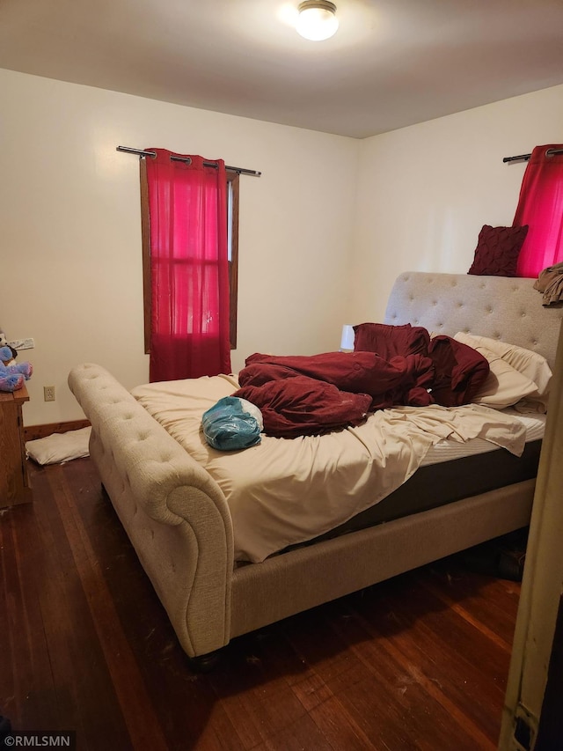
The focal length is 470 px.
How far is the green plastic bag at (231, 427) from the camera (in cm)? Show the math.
Endpoints: (201, 424), (262, 424)
Actual size ≈ 23.5 cm
Size in the image = 262 - 201 = 61 px
Distance = focal length × actual size / size in the image = 470 × 23.5 / 61 = 181.1 cm
